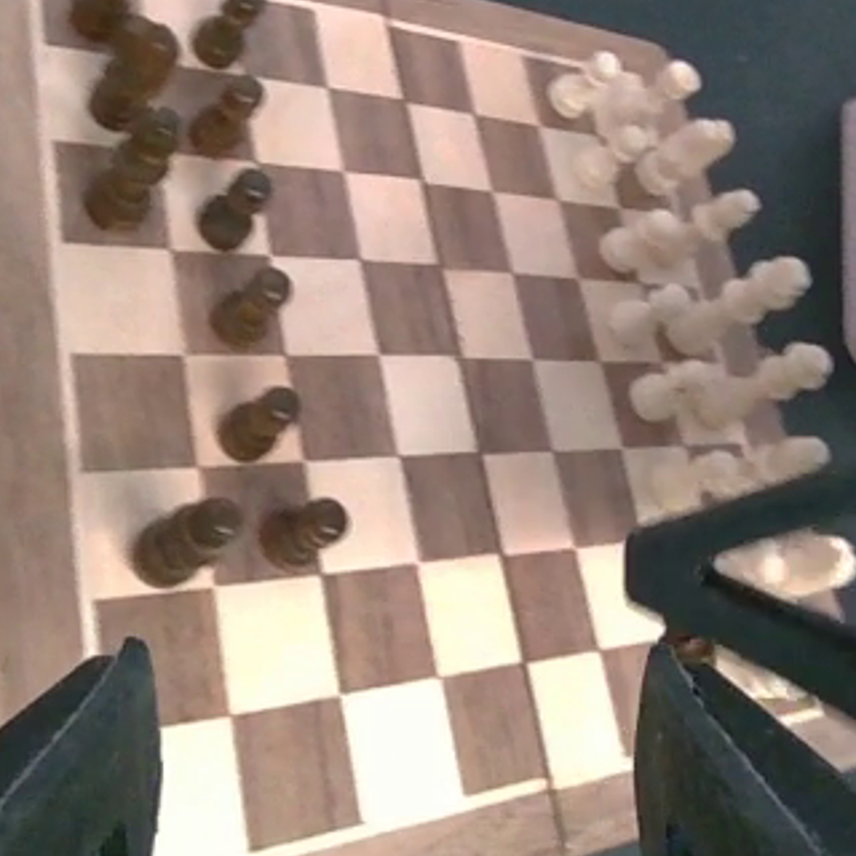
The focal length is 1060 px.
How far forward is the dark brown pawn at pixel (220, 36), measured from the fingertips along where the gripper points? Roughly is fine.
25 cm
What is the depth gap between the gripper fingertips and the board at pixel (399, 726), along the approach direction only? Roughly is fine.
13 cm
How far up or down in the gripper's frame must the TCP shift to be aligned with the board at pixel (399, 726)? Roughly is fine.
Down by 13 cm
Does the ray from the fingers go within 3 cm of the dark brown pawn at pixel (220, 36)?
Nope
